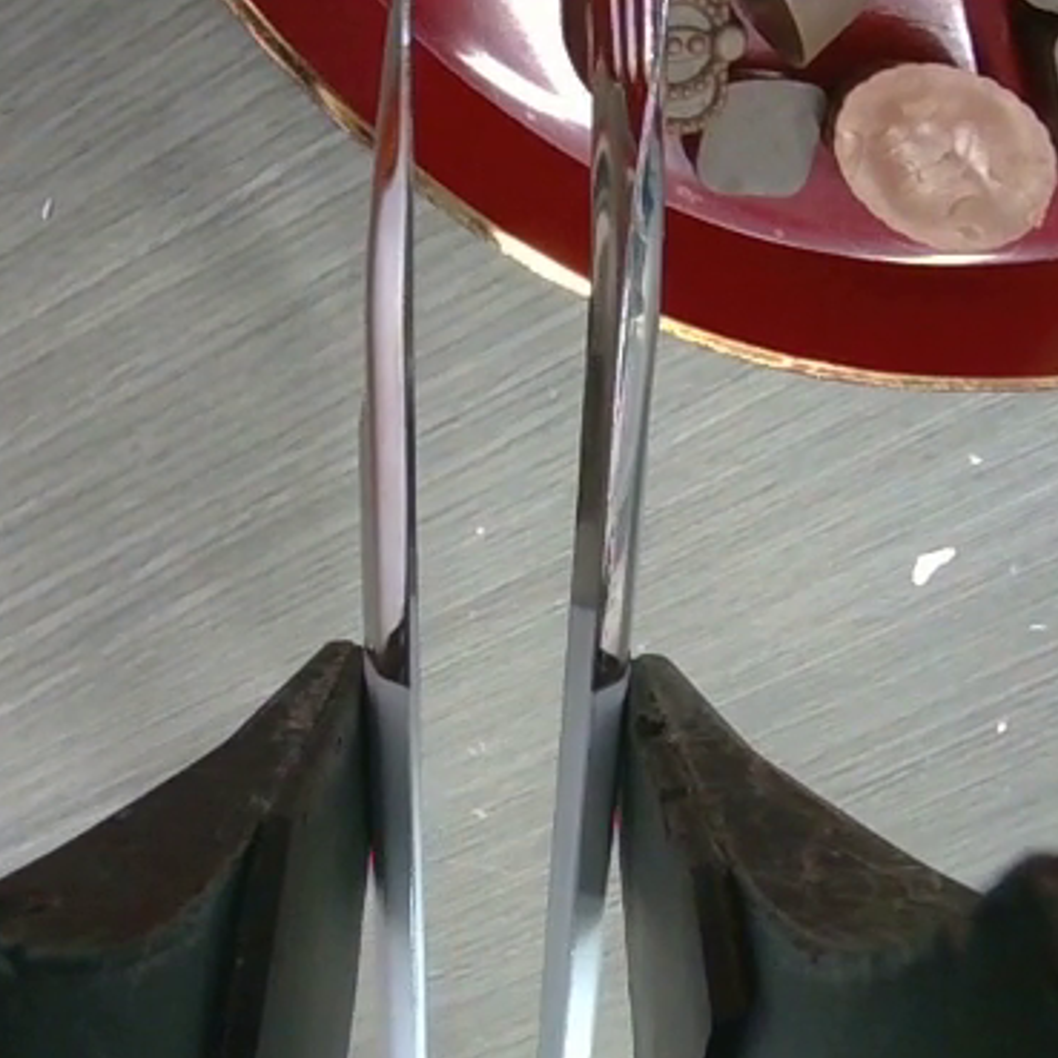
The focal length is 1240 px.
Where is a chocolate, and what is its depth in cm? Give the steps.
Pixel: (941, 141)
Endpoints: (907, 233), (983, 79)
Apparent span = √((983 - 907)² + (233 - 79)²) = 172 px
Physical span ≈ 2.4 cm
Distance = focal length × physical span / apparent span = 1240 × 2.4 / 172 = 17.3 cm
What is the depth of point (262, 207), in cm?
19.4
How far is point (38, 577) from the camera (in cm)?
23.3
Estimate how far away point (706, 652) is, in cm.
27.1
